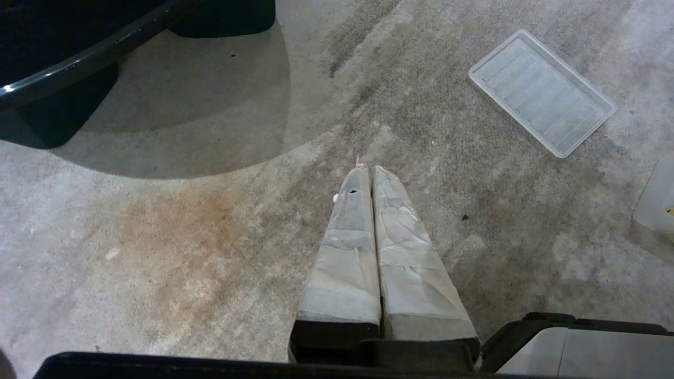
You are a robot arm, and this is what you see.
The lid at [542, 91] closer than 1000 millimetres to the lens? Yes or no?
yes
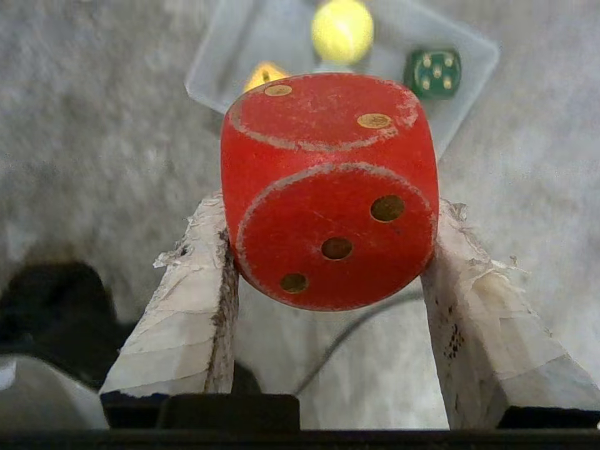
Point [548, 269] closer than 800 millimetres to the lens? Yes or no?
yes
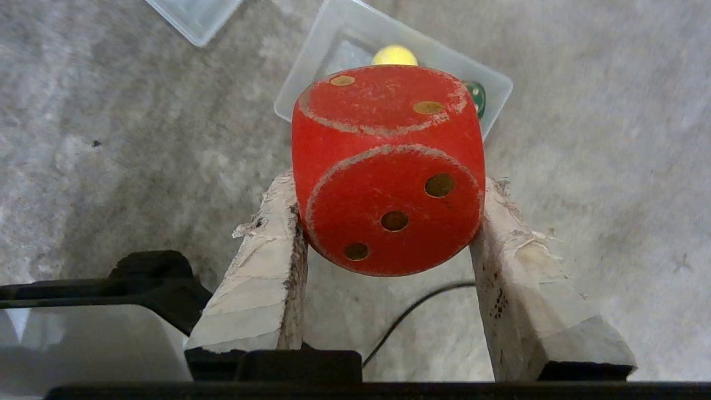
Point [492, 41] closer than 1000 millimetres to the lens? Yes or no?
yes
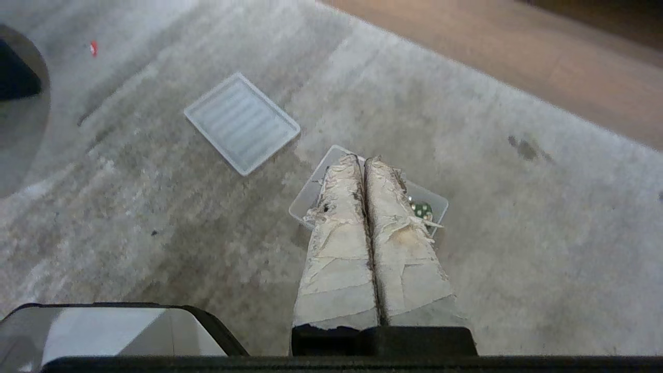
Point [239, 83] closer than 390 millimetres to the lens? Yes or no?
no
